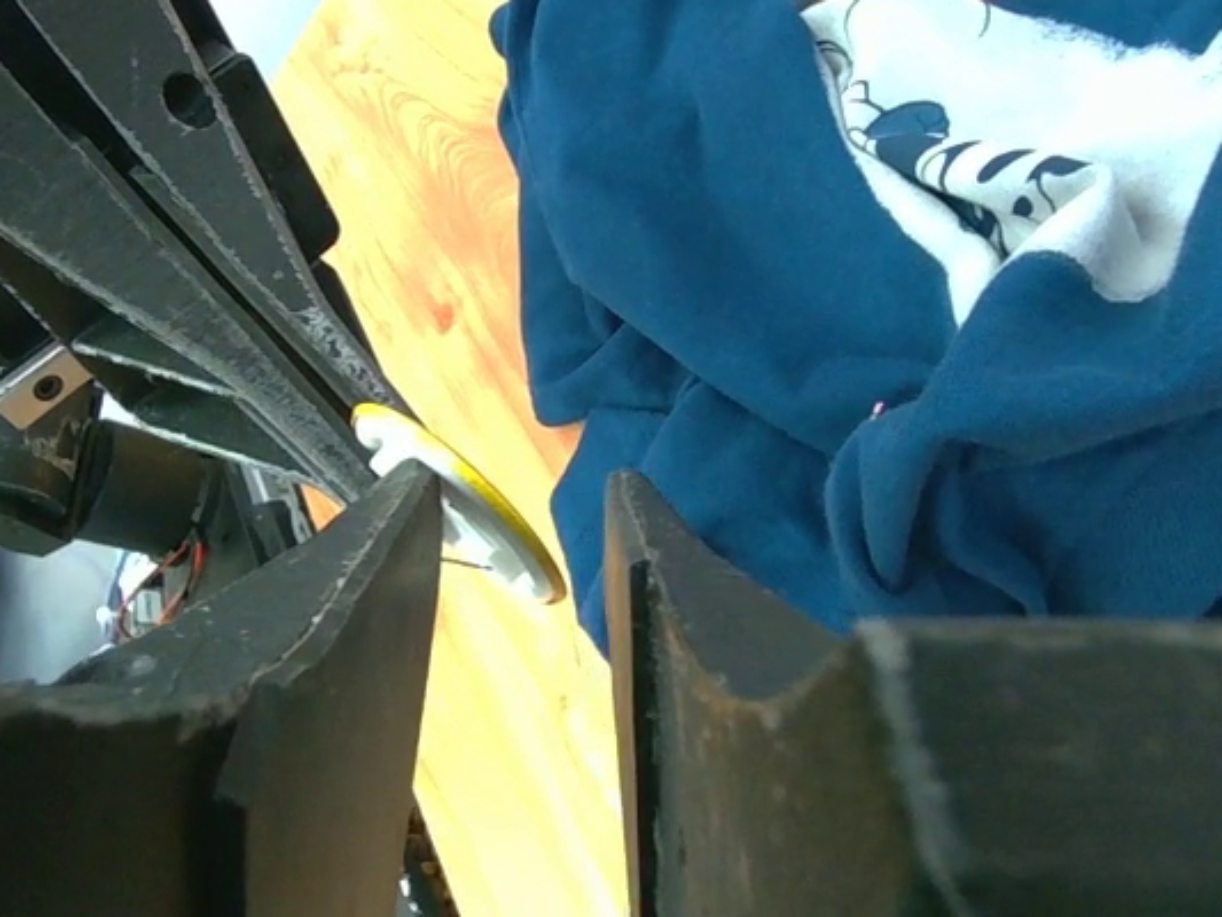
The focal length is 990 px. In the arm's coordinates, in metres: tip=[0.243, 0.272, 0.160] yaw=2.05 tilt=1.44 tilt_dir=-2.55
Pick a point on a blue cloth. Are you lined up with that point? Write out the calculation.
Blue cloth: pixel (1220, 434)
Spot straight below the gripper: (936, 647)
Offset right in the picture ≈ 0.080 m
Offset up in the picture ≈ 0.008 m
Picture right, in the arm's axes = (cos(yaw), sin(yaw)) = (cos(2.05), sin(2.05)) = (-0.461, 0.887)
Picture up, in the arm's axes = (-sin(yaw), cos(yaw)) = (-0.887, -0.461)
Move = offset right × picture right + offset up × picture up = 0.080 × (-0.461, 0.887) + 0.008 × (-0.887, -0.461) = (-0.044, 0.067) m
New position = tip + move = (0.243, 0.272) + (-0.044, 0.067) = (0.199, 0.339) m
Length of the move = √((-0.044)² + 0.067²) = 0.080 m
Lined up (within 0.02 m)? 0.080 ≥ 0.02, so no
